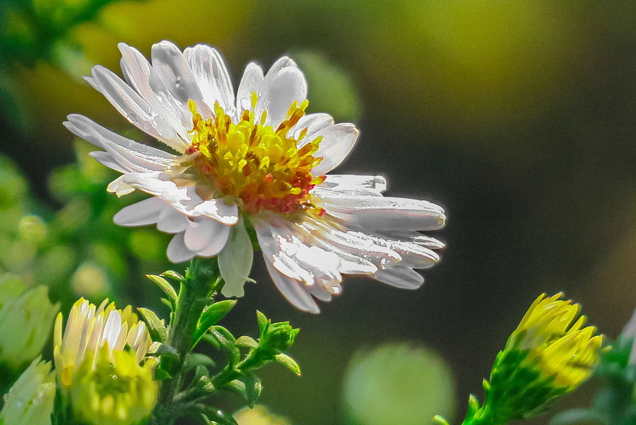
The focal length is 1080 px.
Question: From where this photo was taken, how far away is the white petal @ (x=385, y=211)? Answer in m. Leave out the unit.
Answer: 0.043

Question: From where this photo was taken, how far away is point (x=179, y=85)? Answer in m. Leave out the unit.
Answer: 0.044

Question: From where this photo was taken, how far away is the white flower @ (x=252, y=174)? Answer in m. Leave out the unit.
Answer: 0.042

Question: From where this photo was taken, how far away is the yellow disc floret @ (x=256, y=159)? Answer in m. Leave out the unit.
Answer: 0.043

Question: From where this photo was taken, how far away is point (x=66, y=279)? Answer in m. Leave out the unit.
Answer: 0.064

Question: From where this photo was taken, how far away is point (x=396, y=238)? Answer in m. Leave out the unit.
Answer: 0.042

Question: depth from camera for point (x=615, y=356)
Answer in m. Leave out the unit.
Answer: 0.039

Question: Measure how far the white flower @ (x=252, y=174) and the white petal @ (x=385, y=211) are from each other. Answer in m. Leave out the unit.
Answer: 0.005

